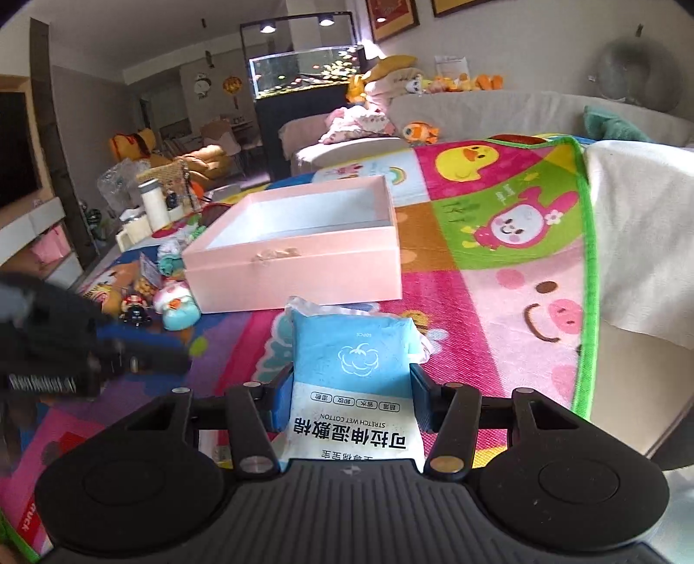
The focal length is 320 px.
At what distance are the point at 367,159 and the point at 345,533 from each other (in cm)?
63.8

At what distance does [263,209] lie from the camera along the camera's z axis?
1.413 feet

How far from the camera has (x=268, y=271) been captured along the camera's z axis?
27.0 cm

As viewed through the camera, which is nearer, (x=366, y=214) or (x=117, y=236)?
(x=366, y=214)

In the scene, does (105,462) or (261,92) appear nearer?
(105,462)

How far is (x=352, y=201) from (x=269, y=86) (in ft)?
7.916

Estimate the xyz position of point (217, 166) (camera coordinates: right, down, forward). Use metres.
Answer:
(-1.030, -0.966, 2.179)

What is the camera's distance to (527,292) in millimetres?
258

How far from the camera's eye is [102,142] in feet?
9.713

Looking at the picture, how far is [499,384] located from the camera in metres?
0.185

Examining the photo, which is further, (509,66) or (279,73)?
(279,73)

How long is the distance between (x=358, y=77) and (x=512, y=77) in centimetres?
139.6

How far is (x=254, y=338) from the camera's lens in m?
0.262

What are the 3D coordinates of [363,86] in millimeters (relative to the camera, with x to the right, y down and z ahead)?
(86, -1557, 2073)

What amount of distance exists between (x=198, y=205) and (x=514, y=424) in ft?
4.332

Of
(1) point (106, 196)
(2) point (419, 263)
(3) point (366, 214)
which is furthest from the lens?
(1) point (106, 196)

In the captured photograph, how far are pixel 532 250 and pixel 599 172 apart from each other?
0.126 metres

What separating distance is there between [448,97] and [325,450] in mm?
1634

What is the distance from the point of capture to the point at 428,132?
1.439 meters

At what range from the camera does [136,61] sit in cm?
323.6

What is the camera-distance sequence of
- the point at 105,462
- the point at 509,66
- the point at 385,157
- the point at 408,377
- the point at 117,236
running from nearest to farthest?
the point at 105,462 < the point at 408,377 < the point at 385,157 < the point at 117,236 < the point at 509,66

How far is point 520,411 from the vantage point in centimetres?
7.0

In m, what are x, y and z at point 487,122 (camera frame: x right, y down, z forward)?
(0.558, -0.705, 1.110)
